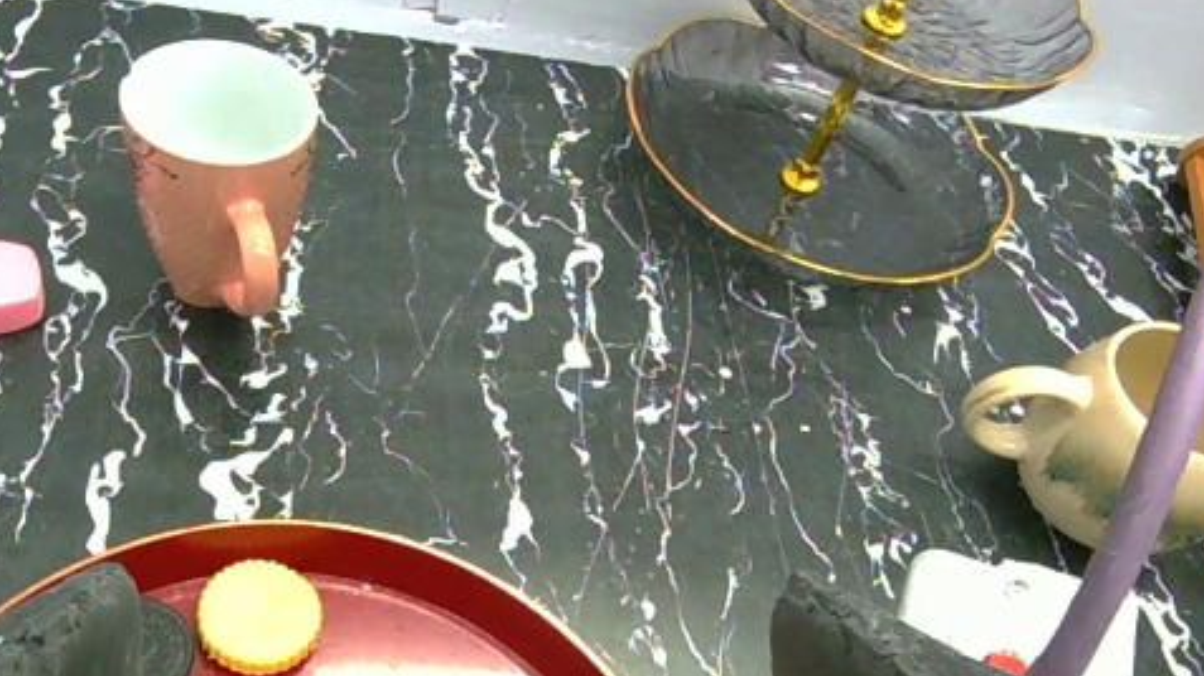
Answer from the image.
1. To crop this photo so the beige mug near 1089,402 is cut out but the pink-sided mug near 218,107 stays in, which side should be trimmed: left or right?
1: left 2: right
2
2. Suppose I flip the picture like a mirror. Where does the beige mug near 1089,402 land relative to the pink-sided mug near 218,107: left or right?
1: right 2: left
2
